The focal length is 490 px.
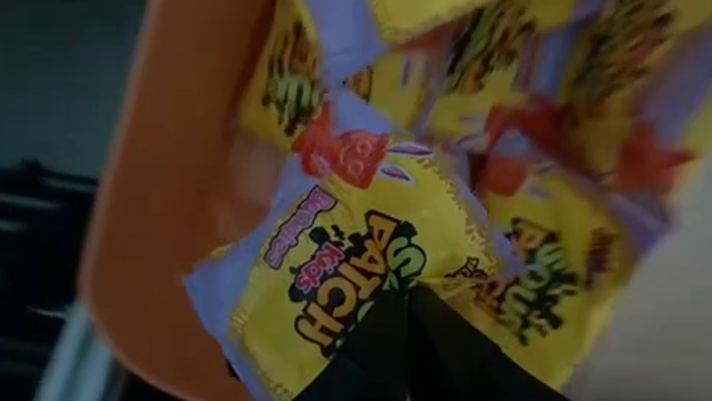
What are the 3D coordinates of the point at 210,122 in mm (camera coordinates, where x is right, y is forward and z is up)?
(-51, 171, 27)

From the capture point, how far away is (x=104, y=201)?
0.428 feet

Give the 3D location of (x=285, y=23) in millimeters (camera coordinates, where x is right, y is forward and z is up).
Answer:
(-24, 169, 60)

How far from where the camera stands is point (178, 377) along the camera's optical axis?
0.156 meters

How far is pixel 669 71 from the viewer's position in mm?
130

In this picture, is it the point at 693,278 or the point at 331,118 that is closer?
the point at 331,118

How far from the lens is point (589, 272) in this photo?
147mm

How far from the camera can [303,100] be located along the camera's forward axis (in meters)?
0.170

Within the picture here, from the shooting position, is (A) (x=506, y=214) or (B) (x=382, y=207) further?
(A) (x=506, y=214)

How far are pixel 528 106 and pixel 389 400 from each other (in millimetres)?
152

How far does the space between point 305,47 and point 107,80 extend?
0.111 m

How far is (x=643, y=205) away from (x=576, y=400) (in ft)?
0.472

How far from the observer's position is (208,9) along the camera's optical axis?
137mm

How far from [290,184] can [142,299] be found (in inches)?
2.98

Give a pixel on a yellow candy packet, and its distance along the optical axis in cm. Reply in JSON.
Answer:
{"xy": [358, 272], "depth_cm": 10.9}

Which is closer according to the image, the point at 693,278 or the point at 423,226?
the point at 423,226

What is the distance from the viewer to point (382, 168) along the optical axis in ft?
0.375

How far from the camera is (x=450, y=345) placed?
7.5 centimetres
